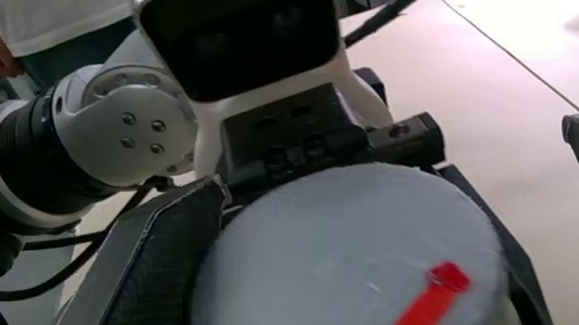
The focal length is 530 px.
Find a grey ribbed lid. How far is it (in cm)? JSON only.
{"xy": [316, 271], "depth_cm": 8.4}
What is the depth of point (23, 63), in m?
0.935
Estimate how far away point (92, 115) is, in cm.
21.3
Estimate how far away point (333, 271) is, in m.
0.083
